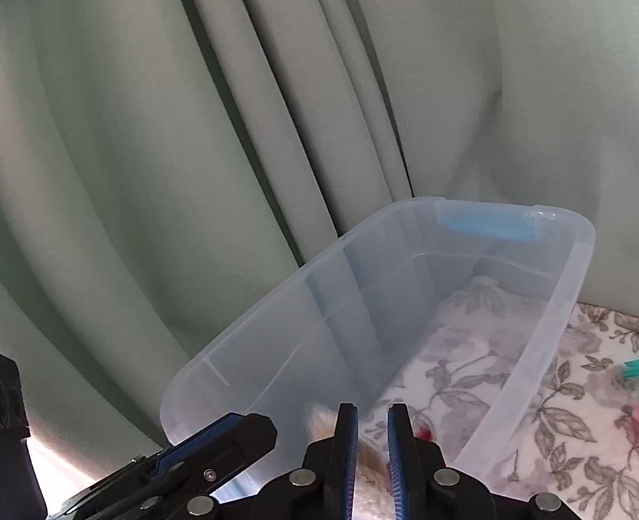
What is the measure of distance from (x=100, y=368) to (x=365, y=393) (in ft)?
0.849

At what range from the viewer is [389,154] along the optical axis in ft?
1.131

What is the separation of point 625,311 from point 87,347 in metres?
0.509

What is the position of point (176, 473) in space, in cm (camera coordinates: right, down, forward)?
(-5.4, 7.1, 9.2)

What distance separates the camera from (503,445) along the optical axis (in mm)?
94

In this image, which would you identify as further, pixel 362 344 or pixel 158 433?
pixel 362 344

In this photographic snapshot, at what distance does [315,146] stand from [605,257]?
320 millimetres

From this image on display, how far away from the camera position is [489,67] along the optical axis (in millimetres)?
250

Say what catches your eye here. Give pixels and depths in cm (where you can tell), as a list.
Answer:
- swabs [321, 420]
- clip [424, 432]
- curtain [145, 132]: 23.1 cm
- counter [566, 420]: 21.0 cm

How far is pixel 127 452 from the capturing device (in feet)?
0.601

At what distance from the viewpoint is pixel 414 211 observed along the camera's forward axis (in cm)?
32.4

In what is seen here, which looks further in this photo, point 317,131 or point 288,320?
point 317,131

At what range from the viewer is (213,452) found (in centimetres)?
11.0

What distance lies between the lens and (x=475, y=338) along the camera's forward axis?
0.343 m

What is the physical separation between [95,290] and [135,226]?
82 mm

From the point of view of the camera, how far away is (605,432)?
0.178m

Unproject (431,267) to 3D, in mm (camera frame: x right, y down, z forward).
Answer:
(122, 7, 352)

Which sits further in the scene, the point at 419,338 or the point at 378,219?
the point at 419,338
